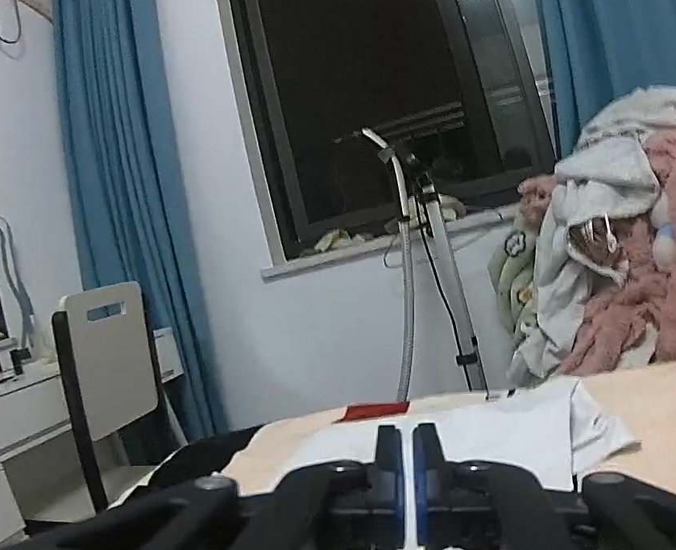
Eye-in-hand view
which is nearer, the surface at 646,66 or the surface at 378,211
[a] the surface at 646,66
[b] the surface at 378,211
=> a
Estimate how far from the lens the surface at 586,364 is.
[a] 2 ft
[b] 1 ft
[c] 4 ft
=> c
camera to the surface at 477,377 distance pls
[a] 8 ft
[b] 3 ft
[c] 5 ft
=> c
